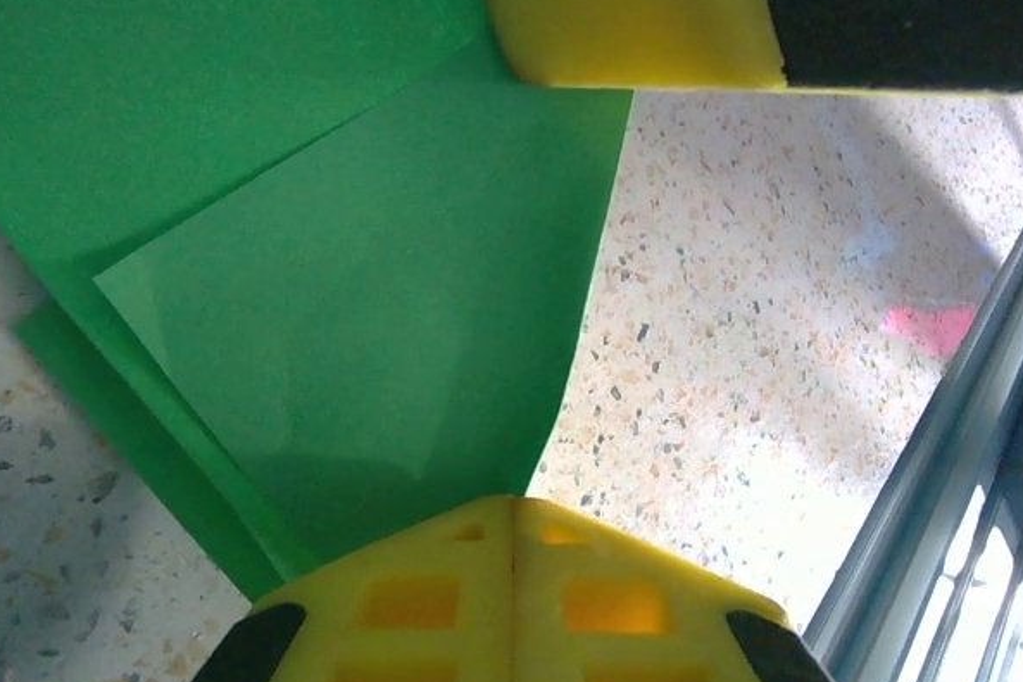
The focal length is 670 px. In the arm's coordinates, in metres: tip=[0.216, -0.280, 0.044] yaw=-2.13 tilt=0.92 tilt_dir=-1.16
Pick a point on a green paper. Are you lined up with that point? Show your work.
Green paper: at (363, 318)
Spot straight below the gripper: (398, 519)
Offset right in the picture: about -0.016 m
Offset up in the picture: about 0.031 m
Picture right, in the arm's axes = (cos(yaw), sin(yaw)) = (cos(-2.13), sin(-2.13)) = (-0.531, -0.848)
Picture up, in the arm's axes = (-sin(yaw), cos(yaw)) = (0.848, -0.531)
Move = offset right * picture right + offset up * picture up = -0.016 * (-0.531, -0.848) + 0.031 * (0.848, -0.531) = (0.035, -0.003) m
Target = tip + move = (0.216, -0.280) + (0.035, -0.003) = (0.251, -0.283) m
Length of the move = sqrt(0.035^2 + (-0.003)^2) = 0.035 m
Lined up (within 0.02 m)? 0.035 >= 0.02, so no
